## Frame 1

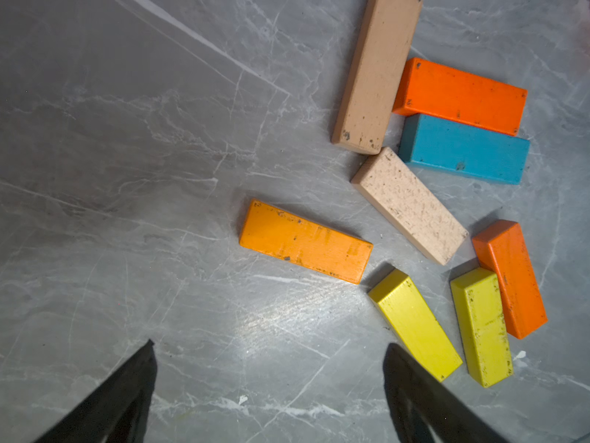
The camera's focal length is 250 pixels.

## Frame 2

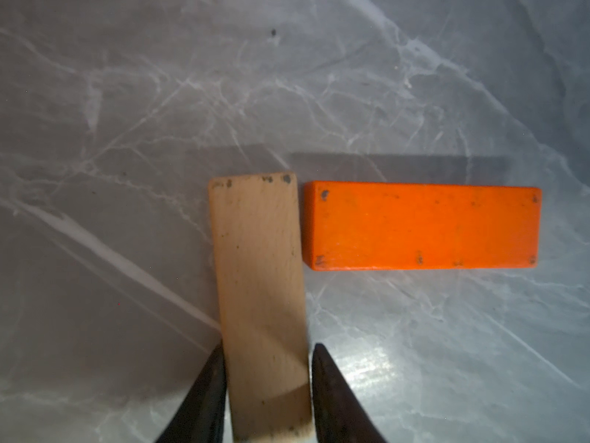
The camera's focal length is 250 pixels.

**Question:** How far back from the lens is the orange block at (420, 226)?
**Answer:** 9.3cm

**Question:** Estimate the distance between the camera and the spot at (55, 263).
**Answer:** 8.0cm

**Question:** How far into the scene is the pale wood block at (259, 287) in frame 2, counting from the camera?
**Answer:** 8.2cm

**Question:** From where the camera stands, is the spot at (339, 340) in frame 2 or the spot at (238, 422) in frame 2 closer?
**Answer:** The spot at (238, 422) in frame 2

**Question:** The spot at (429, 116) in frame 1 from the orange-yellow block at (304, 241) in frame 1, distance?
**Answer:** 10.9cm

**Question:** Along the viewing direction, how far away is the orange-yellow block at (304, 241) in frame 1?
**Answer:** 15.9cm

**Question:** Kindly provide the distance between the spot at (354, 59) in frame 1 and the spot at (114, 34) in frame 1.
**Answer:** 14.1cm

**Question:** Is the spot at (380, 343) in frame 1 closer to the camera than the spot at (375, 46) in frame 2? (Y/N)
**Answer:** N

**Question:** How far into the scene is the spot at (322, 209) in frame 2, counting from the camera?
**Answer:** 8.4cm

